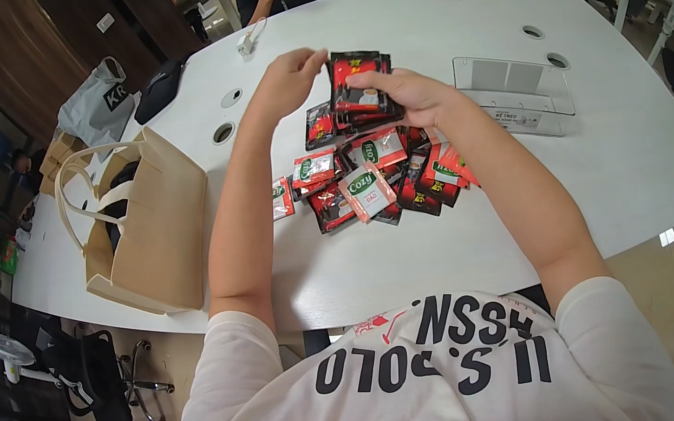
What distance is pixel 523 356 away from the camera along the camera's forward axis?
186 mm

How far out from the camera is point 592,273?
20.8 centimetres

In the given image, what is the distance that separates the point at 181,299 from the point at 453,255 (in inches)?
17.26

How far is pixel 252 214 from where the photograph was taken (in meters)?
0.34

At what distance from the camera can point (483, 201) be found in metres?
0.38

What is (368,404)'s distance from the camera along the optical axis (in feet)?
0.70

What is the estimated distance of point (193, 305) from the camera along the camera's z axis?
0.44 m

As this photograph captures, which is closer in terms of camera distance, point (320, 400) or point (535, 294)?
point (320, 400)

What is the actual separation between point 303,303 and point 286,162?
0.25 meters

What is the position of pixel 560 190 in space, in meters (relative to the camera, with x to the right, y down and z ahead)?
(0.254, -0.023, 0.253)

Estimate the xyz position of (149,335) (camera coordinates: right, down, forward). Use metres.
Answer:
(-1.188, 0.750, 1.350)

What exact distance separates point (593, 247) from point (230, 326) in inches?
17.22

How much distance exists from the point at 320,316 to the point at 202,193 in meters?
0.35

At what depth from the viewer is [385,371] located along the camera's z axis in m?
0.26

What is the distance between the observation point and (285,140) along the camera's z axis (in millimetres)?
535

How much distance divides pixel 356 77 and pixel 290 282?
1.007 ft

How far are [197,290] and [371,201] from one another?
34.0 cm

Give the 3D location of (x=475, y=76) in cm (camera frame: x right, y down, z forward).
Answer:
(24.5, -24.6, 43.2)

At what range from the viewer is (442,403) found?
0.604ft
